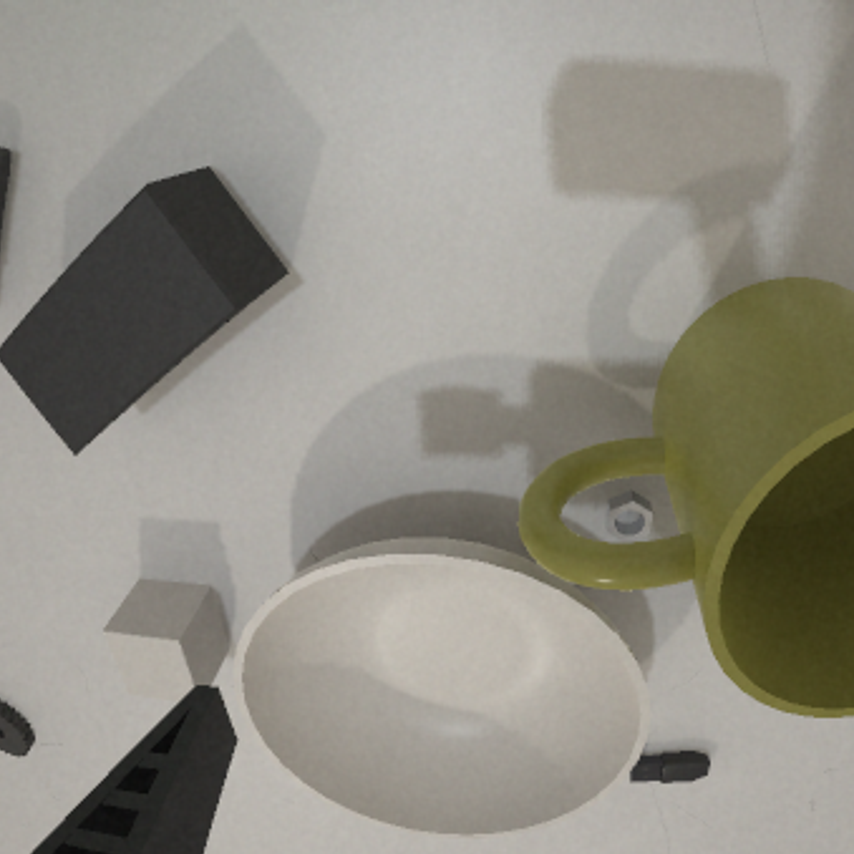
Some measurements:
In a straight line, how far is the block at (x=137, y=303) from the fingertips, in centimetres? 14.1 cm
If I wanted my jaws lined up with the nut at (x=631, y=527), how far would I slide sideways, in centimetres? 2.6 cm to the right
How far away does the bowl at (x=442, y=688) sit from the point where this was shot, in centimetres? 25.2 cm
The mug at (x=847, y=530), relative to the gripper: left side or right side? right
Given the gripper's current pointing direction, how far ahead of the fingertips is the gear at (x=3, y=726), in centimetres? 13.1 cm
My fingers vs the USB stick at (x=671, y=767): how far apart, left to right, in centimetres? 5.2 cm to the right
